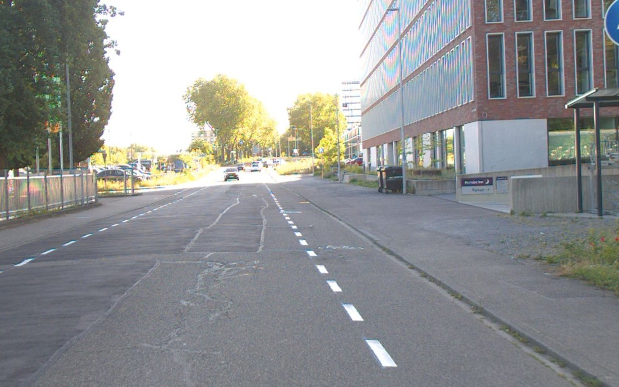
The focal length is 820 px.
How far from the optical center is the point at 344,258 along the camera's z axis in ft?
45.3

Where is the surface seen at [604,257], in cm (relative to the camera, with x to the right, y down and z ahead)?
(431, 89, 1217)

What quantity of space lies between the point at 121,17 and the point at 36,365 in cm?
2427

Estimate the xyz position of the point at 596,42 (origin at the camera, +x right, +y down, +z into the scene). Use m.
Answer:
(13.40, -6.75, 38.48)

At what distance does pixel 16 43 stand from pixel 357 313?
1954 cm

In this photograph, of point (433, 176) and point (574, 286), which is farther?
point (433, 176)

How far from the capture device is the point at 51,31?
24.9 meters

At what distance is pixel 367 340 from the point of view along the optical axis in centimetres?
724

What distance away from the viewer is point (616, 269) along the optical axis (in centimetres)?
1018

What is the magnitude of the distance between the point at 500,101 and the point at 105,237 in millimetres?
24352

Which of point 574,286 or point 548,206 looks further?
point 548,206

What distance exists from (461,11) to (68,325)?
35.9 meters

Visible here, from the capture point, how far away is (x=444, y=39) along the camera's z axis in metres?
45.5

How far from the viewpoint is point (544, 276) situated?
1089cm

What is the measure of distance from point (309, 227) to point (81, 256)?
22.3 ft

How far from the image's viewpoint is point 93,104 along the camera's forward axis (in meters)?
52.3

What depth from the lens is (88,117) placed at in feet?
170

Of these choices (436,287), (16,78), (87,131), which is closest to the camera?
(436,287)

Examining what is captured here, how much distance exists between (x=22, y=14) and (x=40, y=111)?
3.00m

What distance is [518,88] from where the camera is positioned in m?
44.8

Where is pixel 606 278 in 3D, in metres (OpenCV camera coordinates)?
(3.62, 0.99, 10.15)

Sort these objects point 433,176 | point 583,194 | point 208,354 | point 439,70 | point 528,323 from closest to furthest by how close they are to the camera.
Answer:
1. point 208,354
2. point 528,323
3. point 583,194
4. point 433,176
5. point 439,70

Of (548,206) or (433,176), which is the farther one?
(433,176)
